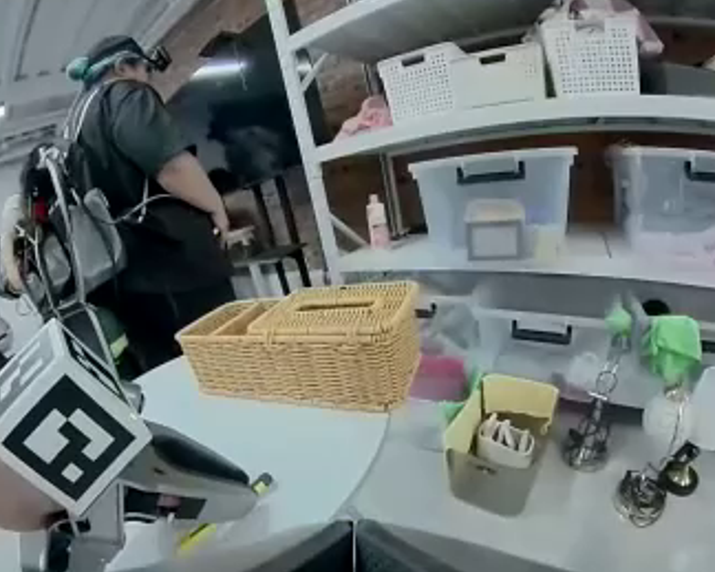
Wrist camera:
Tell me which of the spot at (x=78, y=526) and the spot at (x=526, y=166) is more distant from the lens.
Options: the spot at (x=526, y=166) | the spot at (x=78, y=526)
the spot at (x=526, y=166)

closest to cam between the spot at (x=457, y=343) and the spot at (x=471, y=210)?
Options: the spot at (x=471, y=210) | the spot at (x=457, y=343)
the spot at (x=471, y=210)

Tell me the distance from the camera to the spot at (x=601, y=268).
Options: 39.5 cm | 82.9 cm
82.9 cm

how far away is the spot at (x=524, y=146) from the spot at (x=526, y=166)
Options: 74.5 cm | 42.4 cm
74.5 cm

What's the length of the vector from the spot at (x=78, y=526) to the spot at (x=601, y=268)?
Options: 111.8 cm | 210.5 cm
111.8 cm

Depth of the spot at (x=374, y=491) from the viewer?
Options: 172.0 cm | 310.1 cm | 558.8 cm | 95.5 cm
95.5 cm

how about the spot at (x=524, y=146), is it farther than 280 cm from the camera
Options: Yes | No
No

